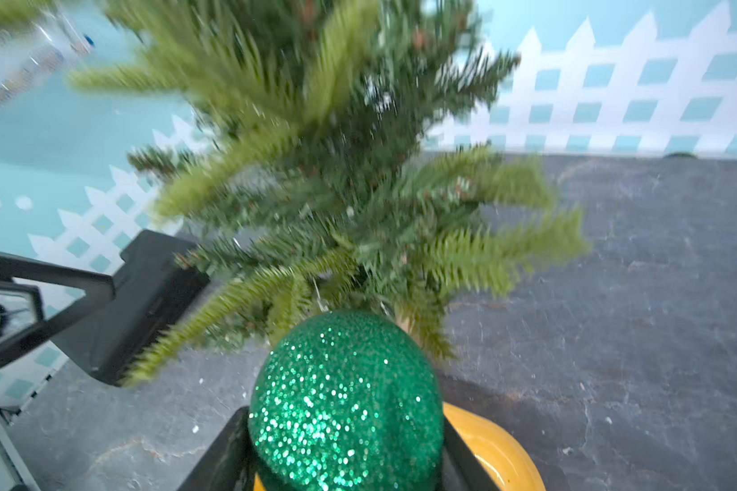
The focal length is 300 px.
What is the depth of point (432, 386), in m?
0.078
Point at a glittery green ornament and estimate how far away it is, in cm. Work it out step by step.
Pixel: (347, 414)
Opposite edges: (249, 423), (442, 423)
Apparent size = 442 - 249 = 193 px
True size ≈ 4.9 cm
Distance = focal length · true size / apparent size = 300 · 4.9 / 193 = 7.6 cm
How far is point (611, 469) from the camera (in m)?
0.258
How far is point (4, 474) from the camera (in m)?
0.430
